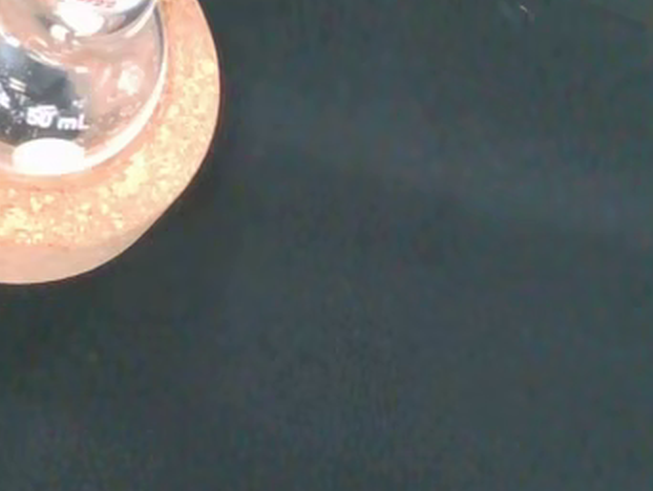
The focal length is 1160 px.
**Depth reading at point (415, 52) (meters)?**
About 0.306 m

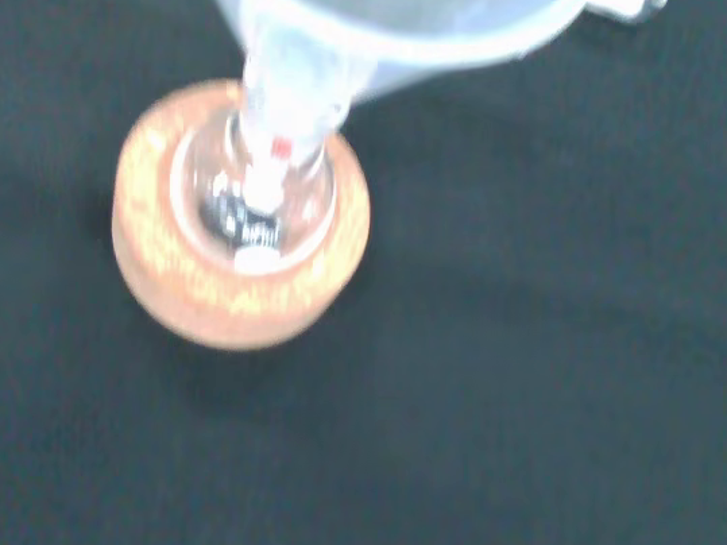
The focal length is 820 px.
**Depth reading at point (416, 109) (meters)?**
About 0.325 m

